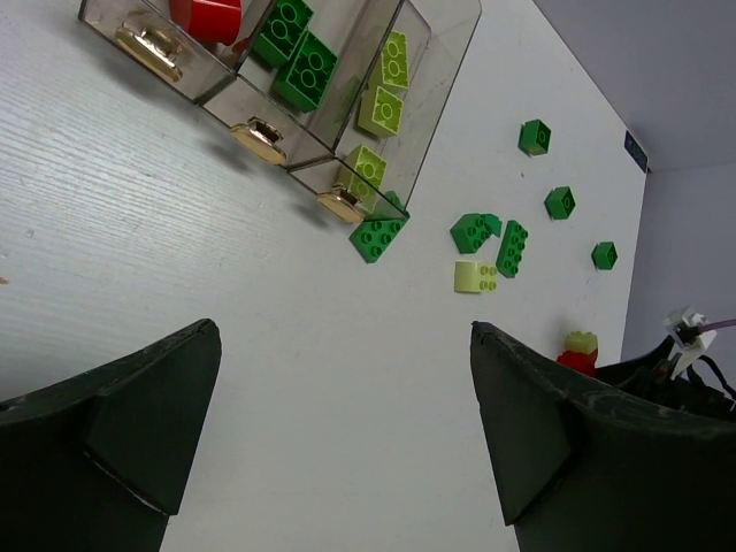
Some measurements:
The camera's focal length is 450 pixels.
<question>From the camera's angle, does the green brick at x=303, y=81 head right if it's pushed away from the dark green lego at x=514, y=238?</question>
<answer>no</answer>
<question>If I put my fingers on the left side of the yellow-green lego at x=474, y=276, from the camera's view, are they between the yellow-green lego at x=474, y=276 and the green brick at x=303, y=81?</question>
<answer>yes</answer>
<question>Using a depth slice that isolates whichever of the dark green lego at x=514, y=238 and the green brick at x=303, y=81 is nearer, would the slice exclude the green brick at x=303, y=81?</question>
<answer>no</answer>
<question>Would a sideways shift to the camera's left take the gripper away from or toward the yellow-green lego at x=474, y=276?</question>
<answer>away from</answer>
<question>A card covers exactly one half of the image, left or right. Which half must it be if the dark green lego at x=514, y=238 is hidden?</question>
<answer>right</answer>
<question>With focus locked on the dark green lego at x=514, y=238, does the green brick at x=303, y=81 sit behind the focus or in front of the focus?</question>
<answer>in front of the focus</answer>
